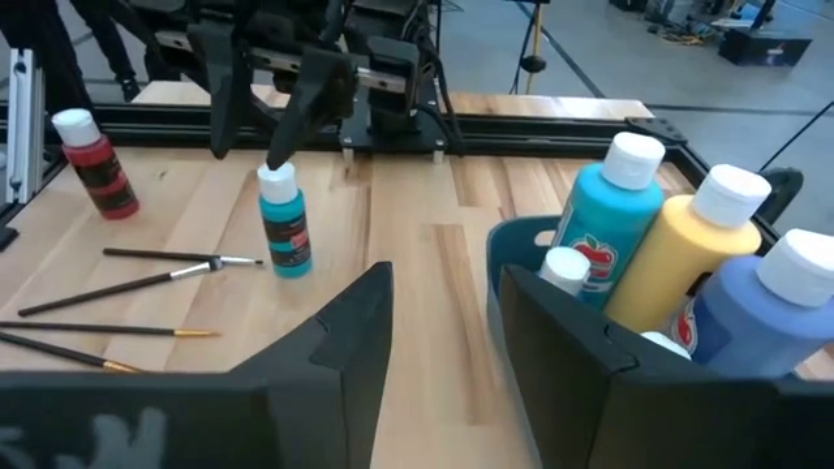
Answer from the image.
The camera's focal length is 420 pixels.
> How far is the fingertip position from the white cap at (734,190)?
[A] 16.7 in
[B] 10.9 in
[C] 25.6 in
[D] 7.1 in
D
